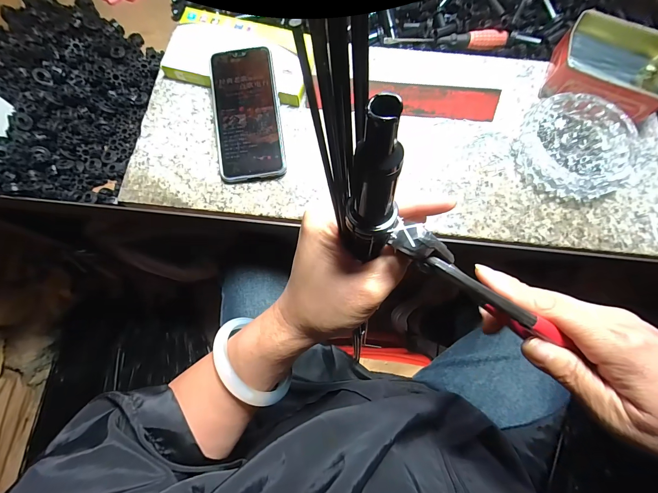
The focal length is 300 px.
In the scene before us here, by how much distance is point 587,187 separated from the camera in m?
0.322

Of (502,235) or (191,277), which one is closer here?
(502,235)

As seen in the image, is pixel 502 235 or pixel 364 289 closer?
pixel 364 289

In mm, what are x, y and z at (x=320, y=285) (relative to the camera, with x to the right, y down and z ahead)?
(-5, 22, 168)

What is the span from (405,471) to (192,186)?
345 mm

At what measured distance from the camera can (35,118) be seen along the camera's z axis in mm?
354

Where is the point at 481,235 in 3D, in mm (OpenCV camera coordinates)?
(170, -12, 333)

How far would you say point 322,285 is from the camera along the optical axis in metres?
0.167

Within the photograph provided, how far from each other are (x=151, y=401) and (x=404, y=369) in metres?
0.439

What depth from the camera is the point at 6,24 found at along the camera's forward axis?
422 millimetres

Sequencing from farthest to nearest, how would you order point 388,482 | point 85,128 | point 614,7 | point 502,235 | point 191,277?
point 191,277 > point 614,7 > point 85,128 > point 502,235 > point 388,482

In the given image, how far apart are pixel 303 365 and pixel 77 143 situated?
0.409 metres

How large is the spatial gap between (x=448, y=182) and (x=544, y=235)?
0.388ft

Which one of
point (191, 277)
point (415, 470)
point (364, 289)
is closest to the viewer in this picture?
point (364, 289)

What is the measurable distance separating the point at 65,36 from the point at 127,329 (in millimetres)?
865

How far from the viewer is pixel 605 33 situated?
1.197 feet

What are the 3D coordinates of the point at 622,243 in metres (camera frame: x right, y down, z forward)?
(0.322, -0.003, 0.329)

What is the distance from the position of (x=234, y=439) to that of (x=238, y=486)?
0.081 metres

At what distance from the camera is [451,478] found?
25.0 centimetres

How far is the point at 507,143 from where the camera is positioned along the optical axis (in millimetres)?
364

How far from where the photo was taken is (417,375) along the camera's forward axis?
20.01 inches

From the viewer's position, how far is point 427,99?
0.364m
